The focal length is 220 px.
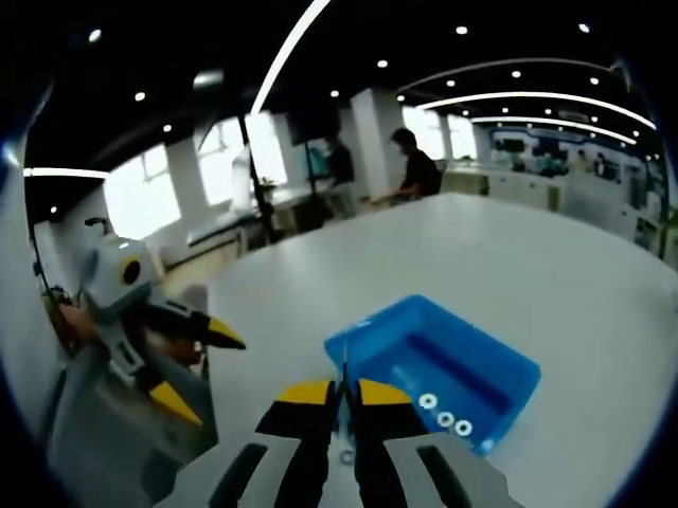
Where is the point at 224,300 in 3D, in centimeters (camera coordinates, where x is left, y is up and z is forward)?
(25.4, -6.4, 43.1)

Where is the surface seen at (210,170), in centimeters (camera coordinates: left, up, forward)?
(230.7, 173.7, 314.7)

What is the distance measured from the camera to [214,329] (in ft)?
0.692

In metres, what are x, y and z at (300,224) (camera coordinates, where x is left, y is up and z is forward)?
(0.502, 0.541, 2.608)

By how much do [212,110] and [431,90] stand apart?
4727 mm

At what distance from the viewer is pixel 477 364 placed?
0.580ft

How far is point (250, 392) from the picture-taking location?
8.51 inches

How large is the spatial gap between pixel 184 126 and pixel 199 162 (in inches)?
32.08

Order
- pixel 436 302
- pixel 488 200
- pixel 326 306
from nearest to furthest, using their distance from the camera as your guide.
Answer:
pixel 436 302 < pixel 326 306 < pixel 488 200

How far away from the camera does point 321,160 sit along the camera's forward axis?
5.348 feet

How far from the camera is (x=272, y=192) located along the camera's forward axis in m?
2.890

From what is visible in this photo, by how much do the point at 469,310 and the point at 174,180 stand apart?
14.317 ft

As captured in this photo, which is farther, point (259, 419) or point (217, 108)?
point (217, 108)

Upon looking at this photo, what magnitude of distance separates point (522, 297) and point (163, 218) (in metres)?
4.483

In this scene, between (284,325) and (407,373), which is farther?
(284,325)

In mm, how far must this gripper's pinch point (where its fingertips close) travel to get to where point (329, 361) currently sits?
132

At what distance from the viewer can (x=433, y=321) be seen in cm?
22.6

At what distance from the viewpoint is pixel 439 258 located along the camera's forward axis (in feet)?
1.393

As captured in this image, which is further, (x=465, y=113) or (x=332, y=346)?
(x=465, y=113)

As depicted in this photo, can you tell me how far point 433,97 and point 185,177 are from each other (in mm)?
5268

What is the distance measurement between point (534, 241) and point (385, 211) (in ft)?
1.860

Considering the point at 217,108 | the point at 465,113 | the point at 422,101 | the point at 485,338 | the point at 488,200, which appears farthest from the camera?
the point at 465,113

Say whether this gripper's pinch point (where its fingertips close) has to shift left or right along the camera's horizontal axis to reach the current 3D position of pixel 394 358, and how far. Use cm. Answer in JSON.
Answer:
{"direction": "right", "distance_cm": 5.4}

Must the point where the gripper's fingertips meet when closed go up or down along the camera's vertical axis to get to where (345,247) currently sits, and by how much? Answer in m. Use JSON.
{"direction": "up", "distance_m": 0.121}

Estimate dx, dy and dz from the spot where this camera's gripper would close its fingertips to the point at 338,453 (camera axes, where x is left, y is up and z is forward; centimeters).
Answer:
(0.7, -9.5, 1.9)

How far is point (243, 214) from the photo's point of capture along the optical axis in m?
0.757

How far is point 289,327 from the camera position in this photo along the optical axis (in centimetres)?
31.9
